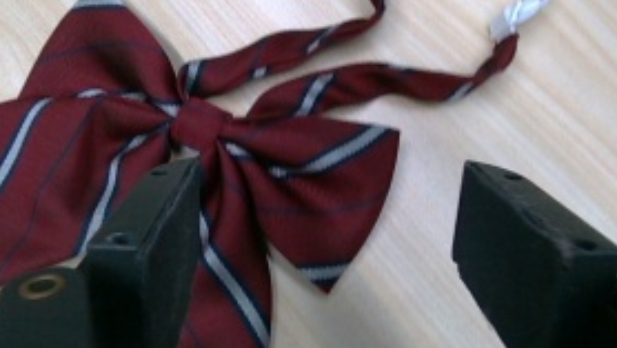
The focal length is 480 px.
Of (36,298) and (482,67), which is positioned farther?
(482,67)

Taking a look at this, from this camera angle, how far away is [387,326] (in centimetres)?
15.6

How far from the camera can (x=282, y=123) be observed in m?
0.156

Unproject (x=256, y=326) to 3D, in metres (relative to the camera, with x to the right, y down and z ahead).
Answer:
(-0.016, 0.047, 0.149)

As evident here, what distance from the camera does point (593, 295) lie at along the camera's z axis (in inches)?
2.82

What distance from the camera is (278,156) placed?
154mm

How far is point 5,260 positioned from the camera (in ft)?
0.462

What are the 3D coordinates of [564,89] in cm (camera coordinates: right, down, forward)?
(9.5, -3.2, 18.3)

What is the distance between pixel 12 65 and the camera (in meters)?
0.166

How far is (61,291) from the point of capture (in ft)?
0.203

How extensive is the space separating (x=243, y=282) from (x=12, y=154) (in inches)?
3.33

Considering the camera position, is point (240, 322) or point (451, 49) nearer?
point (240, 322)

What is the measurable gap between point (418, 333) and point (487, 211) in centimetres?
7.8

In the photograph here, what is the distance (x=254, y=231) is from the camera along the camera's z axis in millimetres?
154

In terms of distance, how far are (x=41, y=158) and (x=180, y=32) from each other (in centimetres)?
6.7

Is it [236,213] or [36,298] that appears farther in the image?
[236,213]

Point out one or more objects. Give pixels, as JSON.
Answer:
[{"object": "red tie", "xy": [145, 136]}]

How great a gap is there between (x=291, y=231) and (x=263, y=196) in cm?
1.5
